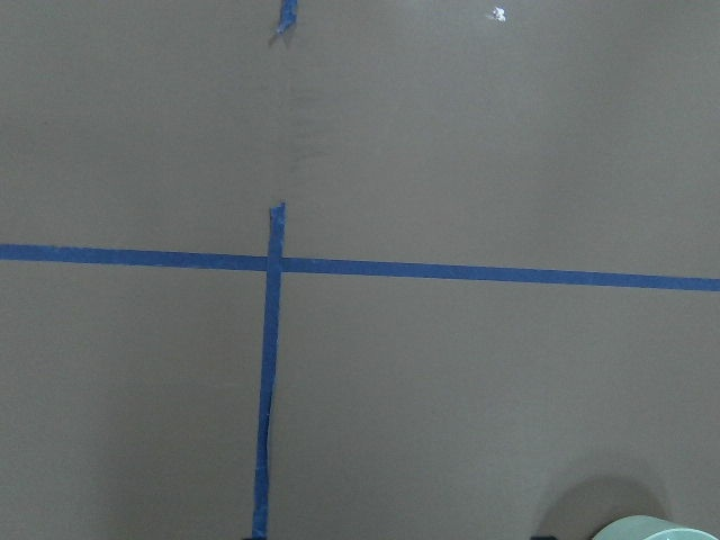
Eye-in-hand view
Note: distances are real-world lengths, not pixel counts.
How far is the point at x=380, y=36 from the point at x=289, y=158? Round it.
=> about 4 inches
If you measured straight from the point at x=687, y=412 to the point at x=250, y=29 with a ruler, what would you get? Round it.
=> about 17 inches
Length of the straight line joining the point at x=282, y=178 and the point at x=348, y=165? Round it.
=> about 2 inches
